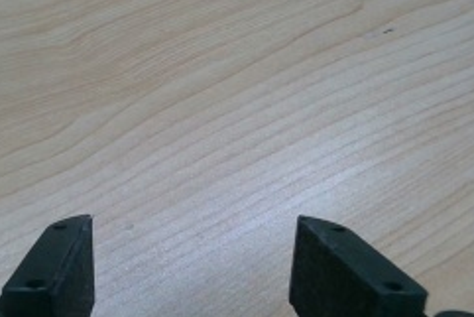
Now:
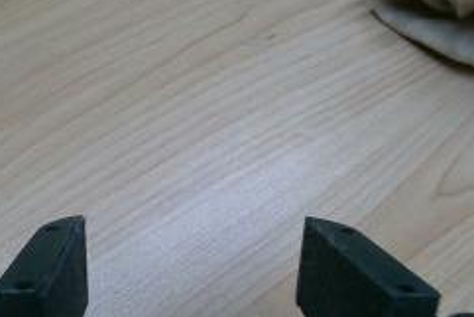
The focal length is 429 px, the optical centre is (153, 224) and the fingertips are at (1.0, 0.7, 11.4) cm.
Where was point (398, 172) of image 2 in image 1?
out of view
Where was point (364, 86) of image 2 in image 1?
out of view
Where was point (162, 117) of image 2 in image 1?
[278, 103]
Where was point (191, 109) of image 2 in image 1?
[308, 97]
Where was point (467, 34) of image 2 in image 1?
out of view
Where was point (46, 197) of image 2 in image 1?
[161, 173]
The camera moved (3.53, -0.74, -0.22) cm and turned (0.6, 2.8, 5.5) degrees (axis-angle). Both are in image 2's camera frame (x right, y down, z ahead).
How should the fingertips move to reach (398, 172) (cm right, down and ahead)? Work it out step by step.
In image 1: out of view, so can't triangulate
Depth by eye ≈ 16.6 cm
Right of the camera = (x - centre x) * depth / focal length = (398 - 153) * 16.6 / 429 = 9.5 cm
Down from the camera = (y - centre y) * depth / focal length = (172 - 224) * 16.6 / 429 = -2.0 cm
Offset = (right, down, depth) - fingertips = (9.5, -2.0, 16.6) - (1.0, 0.7, 11.4) = (8.5, -2.7, 5.2) cm
Would closing now pinch that exact spot? no
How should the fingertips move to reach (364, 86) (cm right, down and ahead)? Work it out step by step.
In image 1: out of view, so can't triangulate
Depth by eye ≈ 19.1 cm
Right of the camera = (x - centre x) * depth / focal length = (364 - 153) * 19.1 / 429 = 9.4 cm
Down from the camera = (y - centre y) * depth / focal length = (86 - 224) * 19.1 / 429 = -6.1 cm
Offset = (right, down, depth) - fingertips = (9.4, -6.1, 19.1) - (1.0, 0.7, 11.4) = (8.4, -6.8, 7.7) cm
Would closing now pinch that exact spot? no
